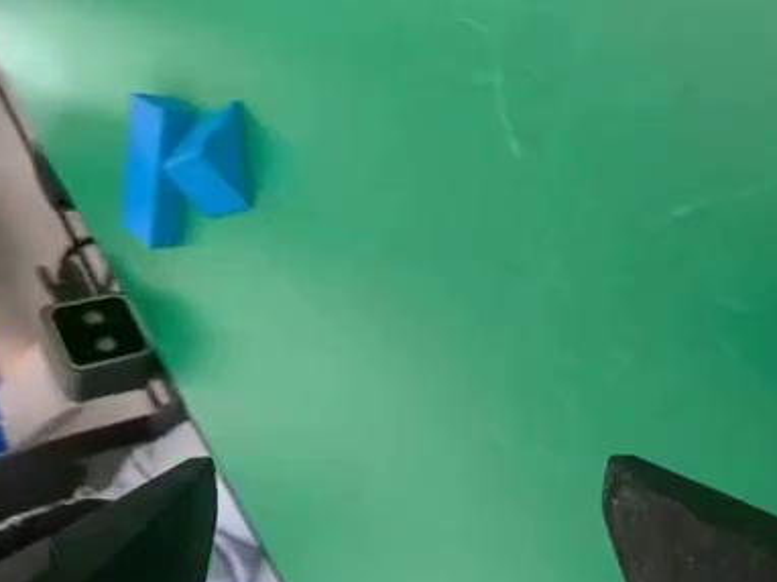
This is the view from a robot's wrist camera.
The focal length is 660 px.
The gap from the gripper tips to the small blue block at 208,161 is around 7.1 inches.
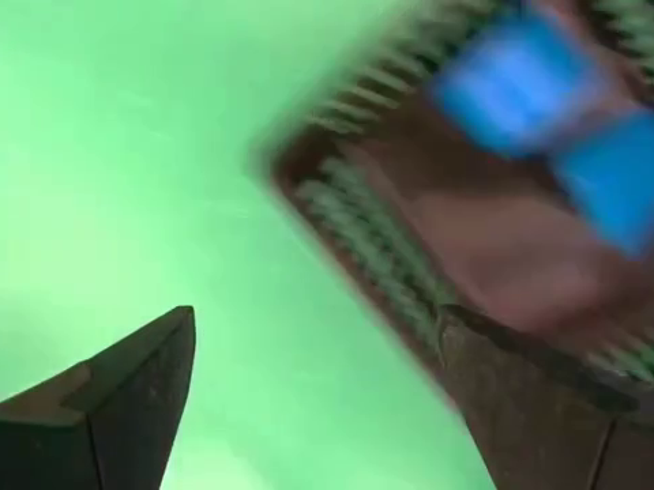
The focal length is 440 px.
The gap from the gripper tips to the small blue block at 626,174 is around 4.0 inches.
